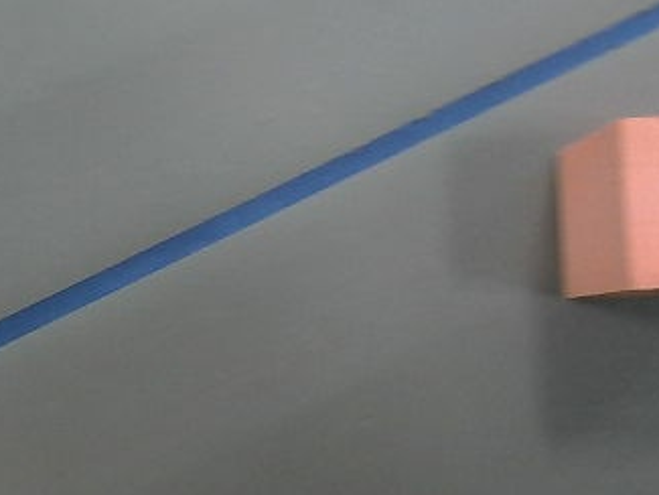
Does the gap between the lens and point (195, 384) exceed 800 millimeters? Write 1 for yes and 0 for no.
0
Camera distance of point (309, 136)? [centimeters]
39.8 centimeters
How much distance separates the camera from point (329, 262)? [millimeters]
394 millimeters
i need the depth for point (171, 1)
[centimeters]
39.6 centimeters
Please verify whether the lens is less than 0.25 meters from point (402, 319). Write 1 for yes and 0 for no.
0
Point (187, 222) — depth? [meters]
0.388 meters
